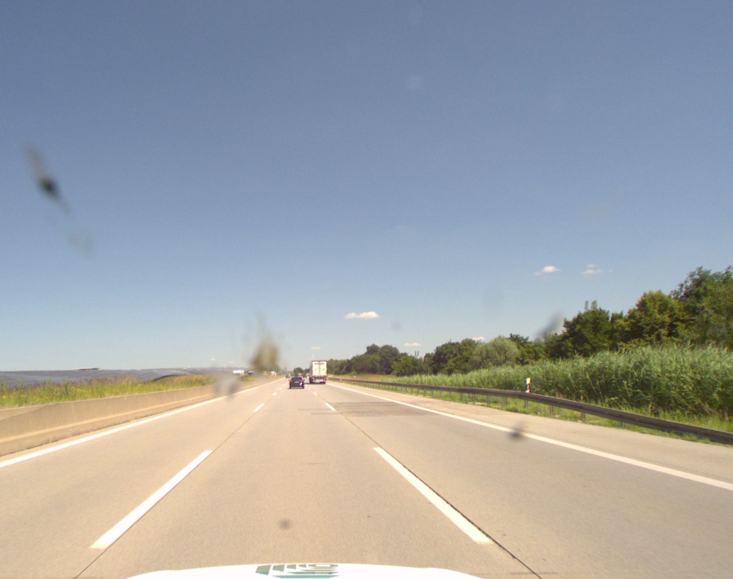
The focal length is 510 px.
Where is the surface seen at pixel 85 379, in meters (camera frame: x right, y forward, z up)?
(-10.50, 17.26, -3.22)

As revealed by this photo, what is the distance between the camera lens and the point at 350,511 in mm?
5361

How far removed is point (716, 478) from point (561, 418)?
964 cm

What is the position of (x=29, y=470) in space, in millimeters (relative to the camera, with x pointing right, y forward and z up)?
(-5630, 7384, -2926)

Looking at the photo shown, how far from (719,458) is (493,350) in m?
71.5

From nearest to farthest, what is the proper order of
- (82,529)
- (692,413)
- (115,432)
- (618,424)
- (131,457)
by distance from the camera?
(82,529)
(131,457)
(115,432)
(618,424)
(692,413)

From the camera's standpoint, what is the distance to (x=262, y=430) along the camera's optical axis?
13.7m

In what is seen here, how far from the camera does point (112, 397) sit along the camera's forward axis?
611 inches

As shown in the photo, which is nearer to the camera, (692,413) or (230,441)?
(230,441)

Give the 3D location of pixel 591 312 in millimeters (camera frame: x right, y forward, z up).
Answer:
(23936, 60137, -2934)

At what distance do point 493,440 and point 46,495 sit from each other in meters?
9.12

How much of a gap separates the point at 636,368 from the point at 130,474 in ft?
63.9

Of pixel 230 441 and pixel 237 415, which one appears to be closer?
pixel 230 441

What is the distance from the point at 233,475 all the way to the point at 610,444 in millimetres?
8035

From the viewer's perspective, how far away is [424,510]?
215 inches

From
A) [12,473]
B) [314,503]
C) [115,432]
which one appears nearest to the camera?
[314,503]

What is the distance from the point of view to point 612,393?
21.6 meters

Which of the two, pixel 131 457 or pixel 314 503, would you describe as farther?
pixel 131 457

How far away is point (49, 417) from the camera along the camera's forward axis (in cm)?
1117

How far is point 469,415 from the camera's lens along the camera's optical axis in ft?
60.3

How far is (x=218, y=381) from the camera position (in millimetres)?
41814

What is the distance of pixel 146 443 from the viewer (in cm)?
1074

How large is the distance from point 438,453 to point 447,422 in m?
6.14
